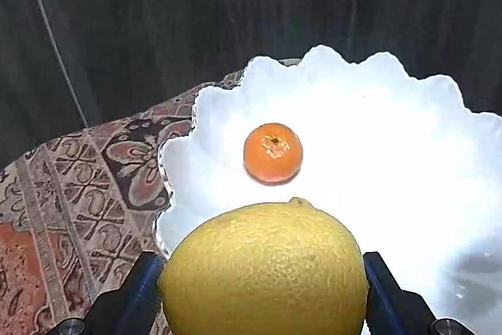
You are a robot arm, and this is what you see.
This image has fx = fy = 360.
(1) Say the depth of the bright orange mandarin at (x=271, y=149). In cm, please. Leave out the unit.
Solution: 27.2
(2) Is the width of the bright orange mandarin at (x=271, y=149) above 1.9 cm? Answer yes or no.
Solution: Yes.
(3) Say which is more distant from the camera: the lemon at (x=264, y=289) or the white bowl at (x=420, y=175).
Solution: white bowl
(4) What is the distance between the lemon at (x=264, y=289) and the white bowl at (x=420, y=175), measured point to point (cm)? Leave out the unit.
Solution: 25.1
